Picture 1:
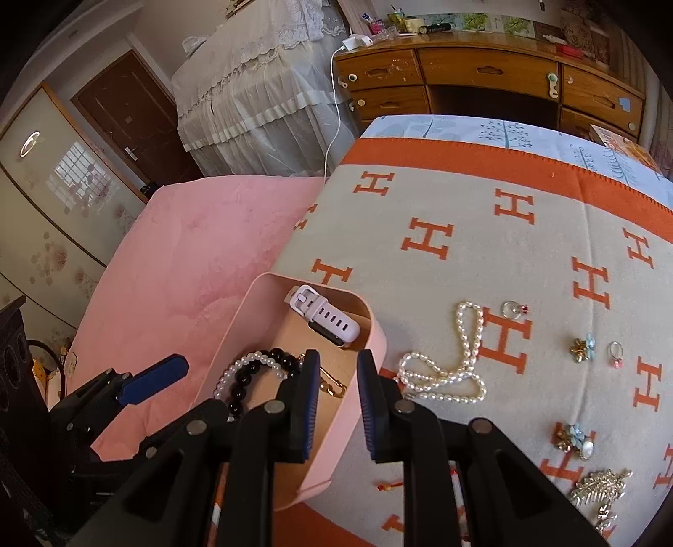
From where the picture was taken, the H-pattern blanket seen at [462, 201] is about 24.4cm away.
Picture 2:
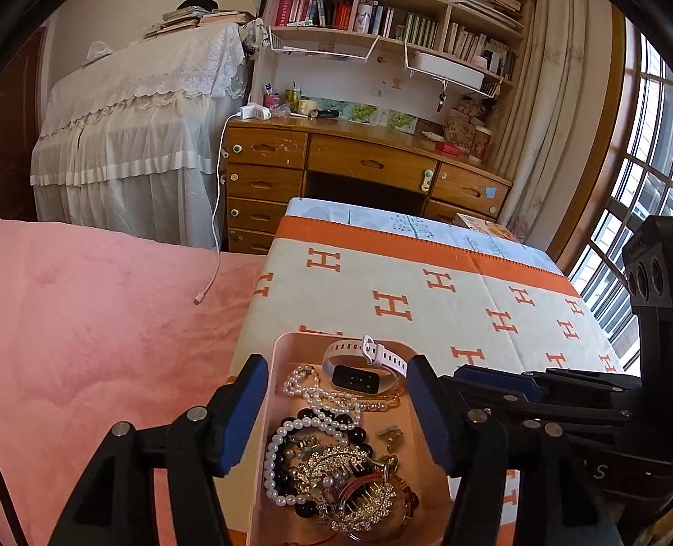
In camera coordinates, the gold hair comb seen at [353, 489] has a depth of 15.0cm.
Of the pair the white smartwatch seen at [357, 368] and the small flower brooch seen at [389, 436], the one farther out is the white smartwatch.
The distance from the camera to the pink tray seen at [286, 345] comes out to 22.9cm.
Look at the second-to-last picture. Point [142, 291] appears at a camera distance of 74.0cm.
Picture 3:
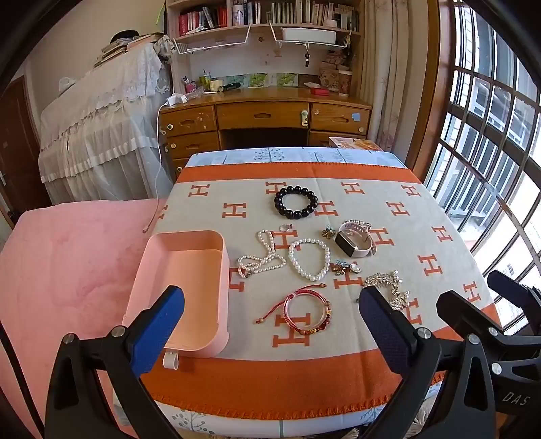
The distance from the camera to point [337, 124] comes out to 98.1cm.
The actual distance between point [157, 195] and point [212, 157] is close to 87.2cm.
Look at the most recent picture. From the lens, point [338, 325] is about 24.0cm away.
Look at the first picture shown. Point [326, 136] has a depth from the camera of 103.1cm.
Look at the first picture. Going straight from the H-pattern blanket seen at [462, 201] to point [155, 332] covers 75.8cm.
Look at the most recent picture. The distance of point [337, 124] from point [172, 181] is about 113.2cm.
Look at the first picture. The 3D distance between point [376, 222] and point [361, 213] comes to 2.7cm.
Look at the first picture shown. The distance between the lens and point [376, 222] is 27.4cm.
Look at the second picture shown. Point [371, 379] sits 24.1cm from the camera.
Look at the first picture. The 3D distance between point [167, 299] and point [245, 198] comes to 37.7cm.
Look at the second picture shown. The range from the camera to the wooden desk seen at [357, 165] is 101.3cm.
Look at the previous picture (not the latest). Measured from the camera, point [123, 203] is 102.3cm away.
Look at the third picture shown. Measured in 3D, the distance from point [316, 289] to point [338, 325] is 6.2cm.
